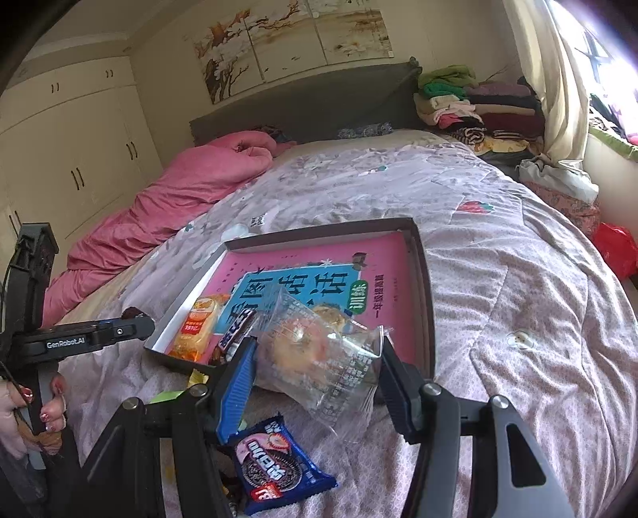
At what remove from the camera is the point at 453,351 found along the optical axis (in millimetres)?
177

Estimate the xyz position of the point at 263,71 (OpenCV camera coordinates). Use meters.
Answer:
(-0.486, -1.917, 1.623)

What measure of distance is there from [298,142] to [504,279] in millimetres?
2015

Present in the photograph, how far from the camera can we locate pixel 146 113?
6.185ft

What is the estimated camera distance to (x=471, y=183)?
17.75 inches

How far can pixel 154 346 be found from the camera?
0.244 metres

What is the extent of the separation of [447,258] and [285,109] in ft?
6.749

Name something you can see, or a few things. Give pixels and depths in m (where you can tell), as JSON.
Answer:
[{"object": "blue Oreo pack", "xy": [275, 466], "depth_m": 0.131}, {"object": "quilt", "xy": [518, 303], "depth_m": 0.185}, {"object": "yellow wrapper", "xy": [197, 377], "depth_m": 0.168}, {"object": "clear-wrapped round pastry", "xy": [307, 351]}, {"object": "green wrapper", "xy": [170, 395]}]

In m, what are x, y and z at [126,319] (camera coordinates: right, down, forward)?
(-0.170, 0.037, 0.168)

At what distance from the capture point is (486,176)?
474mm

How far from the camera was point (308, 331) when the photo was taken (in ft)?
0.379

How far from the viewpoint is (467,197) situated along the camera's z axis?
0.389 metres

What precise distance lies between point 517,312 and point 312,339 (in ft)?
0.702

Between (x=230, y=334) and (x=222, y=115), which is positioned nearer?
(x=230, y=334)

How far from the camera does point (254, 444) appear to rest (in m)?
0.140

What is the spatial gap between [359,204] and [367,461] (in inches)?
17.27

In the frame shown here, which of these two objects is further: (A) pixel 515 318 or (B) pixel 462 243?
(B) pixel 462 243

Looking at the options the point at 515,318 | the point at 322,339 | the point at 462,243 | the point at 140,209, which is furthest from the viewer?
the point at 140,209
